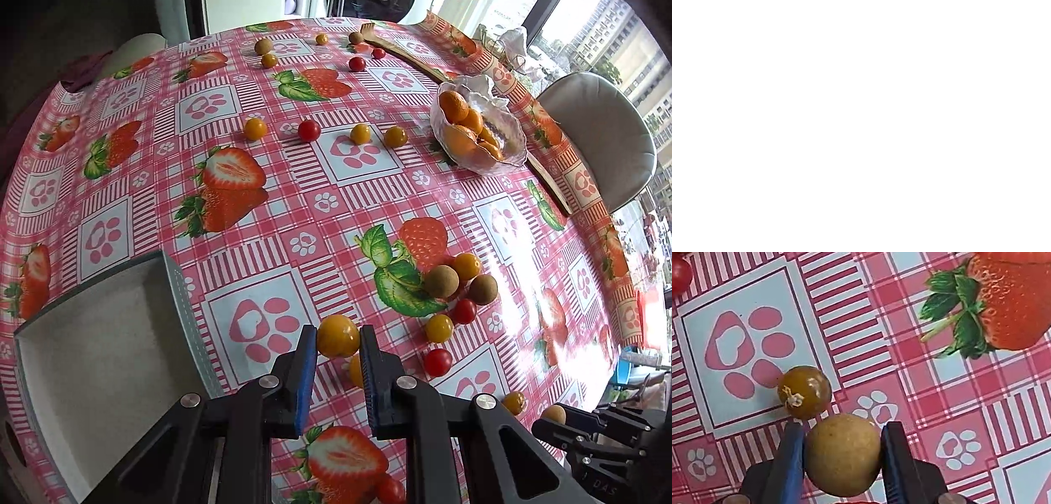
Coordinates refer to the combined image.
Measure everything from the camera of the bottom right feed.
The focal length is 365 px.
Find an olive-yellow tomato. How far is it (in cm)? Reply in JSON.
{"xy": [805, 391], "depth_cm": 14.8}
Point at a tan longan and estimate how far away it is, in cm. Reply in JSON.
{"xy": [842, 455], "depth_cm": 10.7}
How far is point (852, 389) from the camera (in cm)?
16.1
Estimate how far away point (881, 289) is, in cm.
16.1
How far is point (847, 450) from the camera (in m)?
0.108
